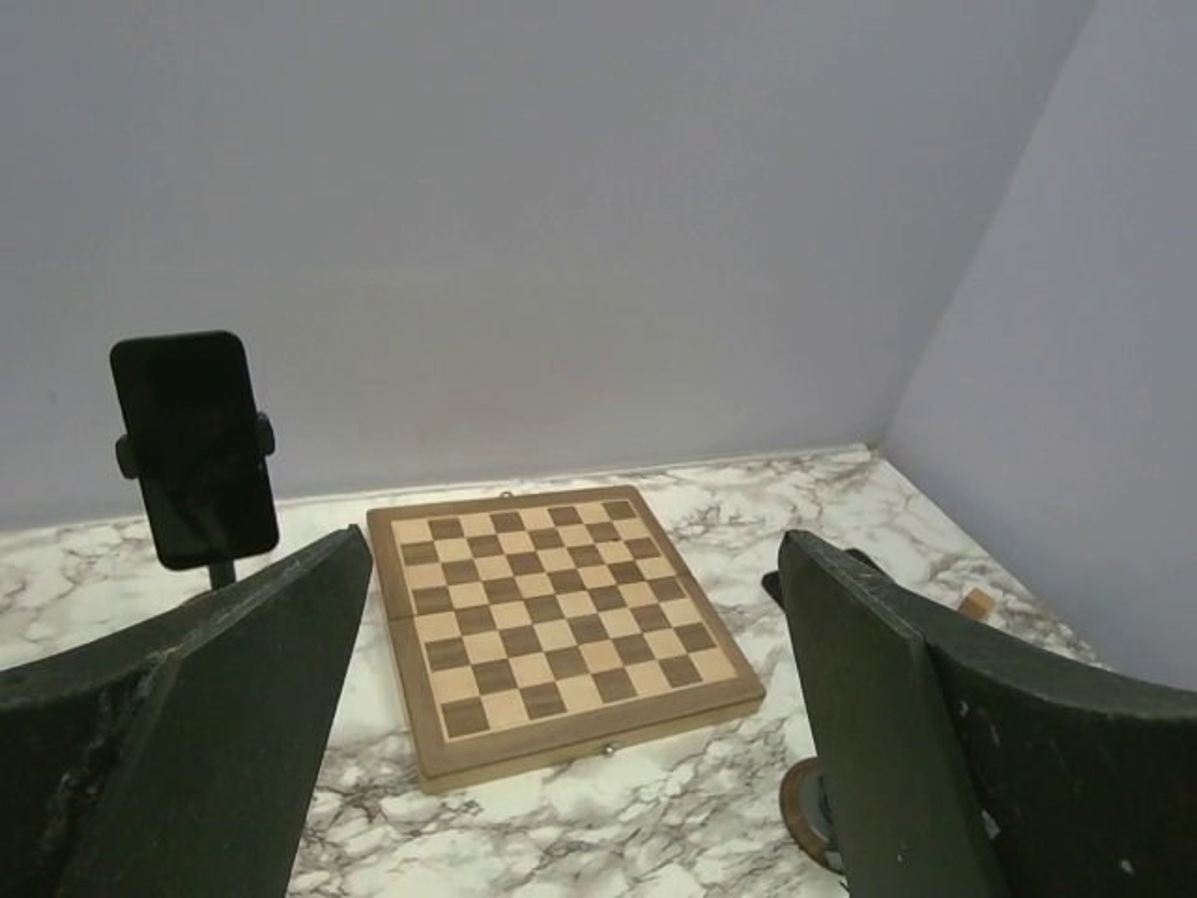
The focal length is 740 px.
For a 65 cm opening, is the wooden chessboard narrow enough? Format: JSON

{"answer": true}

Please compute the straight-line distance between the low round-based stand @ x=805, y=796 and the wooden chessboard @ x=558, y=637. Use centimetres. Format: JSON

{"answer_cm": 23.0}

